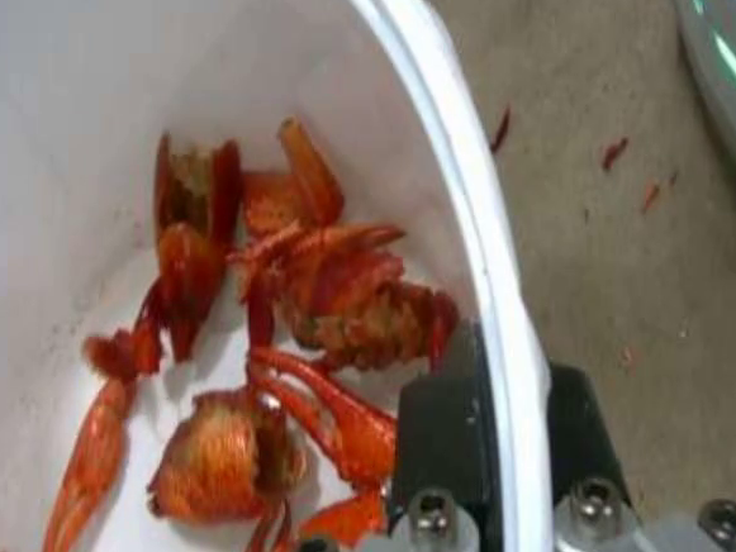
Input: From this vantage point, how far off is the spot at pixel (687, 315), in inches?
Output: 27.3 inches.
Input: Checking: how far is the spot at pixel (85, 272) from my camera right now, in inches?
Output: 8.7 inches.
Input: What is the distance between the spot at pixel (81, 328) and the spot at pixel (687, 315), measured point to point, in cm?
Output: 66.6 centimeters.
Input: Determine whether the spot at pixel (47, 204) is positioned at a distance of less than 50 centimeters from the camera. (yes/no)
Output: Yes.
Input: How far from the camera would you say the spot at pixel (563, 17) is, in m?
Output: 0.854 meters.
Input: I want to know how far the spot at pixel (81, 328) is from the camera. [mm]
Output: 225 millimeters.
